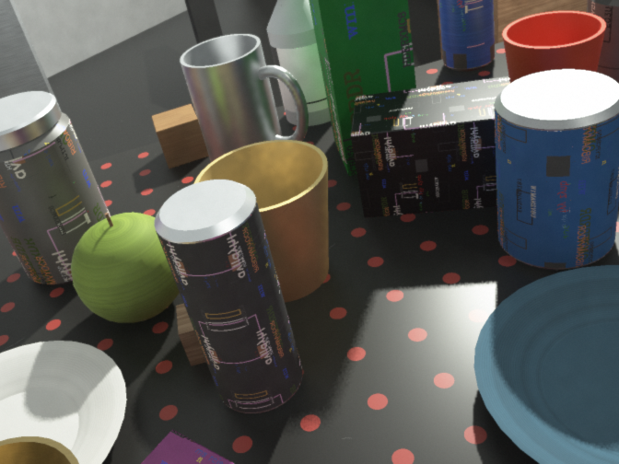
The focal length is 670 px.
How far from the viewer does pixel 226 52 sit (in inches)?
24.01

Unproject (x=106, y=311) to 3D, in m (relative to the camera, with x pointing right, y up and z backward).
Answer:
(-0.137, -0.054, -0.449)

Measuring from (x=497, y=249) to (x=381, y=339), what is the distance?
114mm

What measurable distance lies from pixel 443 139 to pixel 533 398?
0.20 meters

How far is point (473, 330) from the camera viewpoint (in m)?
0.42

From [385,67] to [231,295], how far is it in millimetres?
276

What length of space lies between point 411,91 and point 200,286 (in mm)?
275

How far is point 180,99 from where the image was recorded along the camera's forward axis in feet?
9.48

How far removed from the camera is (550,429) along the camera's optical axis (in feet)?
1.12

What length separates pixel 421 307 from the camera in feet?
1.45

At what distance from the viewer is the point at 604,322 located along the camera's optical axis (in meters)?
0.40

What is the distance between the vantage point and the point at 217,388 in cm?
39.4

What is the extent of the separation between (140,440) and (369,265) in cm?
19.7

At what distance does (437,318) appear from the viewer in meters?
0.43

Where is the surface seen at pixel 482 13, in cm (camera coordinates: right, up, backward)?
(17.1, 21.7, -67.9)

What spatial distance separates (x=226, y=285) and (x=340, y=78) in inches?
10.27

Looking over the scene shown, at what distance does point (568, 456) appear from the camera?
0.33 metres

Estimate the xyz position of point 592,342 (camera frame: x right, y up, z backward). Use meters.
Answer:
(0.160, -0.063, -0.389)
